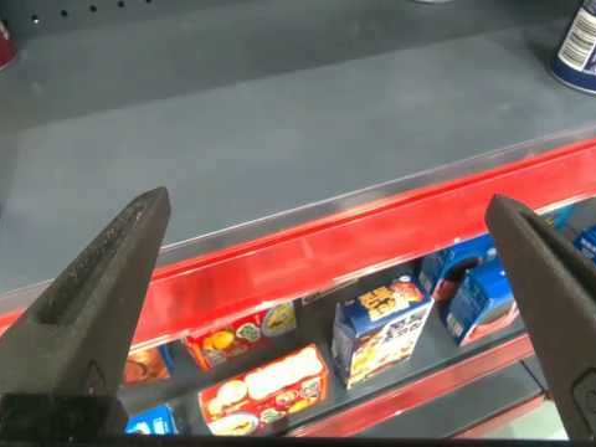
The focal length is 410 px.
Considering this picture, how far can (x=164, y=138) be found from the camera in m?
0.265

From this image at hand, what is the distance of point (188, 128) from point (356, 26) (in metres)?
0.199

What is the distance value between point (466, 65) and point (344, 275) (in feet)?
0.688

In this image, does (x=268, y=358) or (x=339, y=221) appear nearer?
(x=339, y=221)

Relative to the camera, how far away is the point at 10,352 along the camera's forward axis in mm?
72

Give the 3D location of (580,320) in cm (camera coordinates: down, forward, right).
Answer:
(2.1, 8.5, 6.0)

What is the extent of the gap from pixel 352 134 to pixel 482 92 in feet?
0.369

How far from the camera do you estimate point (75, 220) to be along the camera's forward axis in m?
0.219

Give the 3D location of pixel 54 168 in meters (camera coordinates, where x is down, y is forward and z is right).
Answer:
(-0.034, 0.247, -0.150)

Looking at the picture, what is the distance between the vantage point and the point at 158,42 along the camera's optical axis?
1.163 feet

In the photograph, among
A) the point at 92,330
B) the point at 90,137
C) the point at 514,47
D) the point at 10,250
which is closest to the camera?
the point at 92,330

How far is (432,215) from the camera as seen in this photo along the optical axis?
24.2 centimetres

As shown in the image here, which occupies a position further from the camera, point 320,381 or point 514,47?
point 320,381

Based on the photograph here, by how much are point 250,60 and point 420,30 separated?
0.158 m

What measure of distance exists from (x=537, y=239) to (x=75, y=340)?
0.356 ft

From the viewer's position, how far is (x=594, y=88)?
0.955ft

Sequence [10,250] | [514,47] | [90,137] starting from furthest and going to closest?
[514,47]
[90,137]
[10,250]

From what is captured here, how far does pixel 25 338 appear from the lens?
0.075 m

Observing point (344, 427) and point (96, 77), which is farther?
point (344, 427)

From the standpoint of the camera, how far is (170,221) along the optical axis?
216 millimetres

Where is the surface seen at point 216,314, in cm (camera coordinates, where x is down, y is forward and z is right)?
(4.9, 21.6, -4.3)

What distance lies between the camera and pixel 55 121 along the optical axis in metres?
0.280

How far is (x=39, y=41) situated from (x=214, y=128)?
0.218 metres
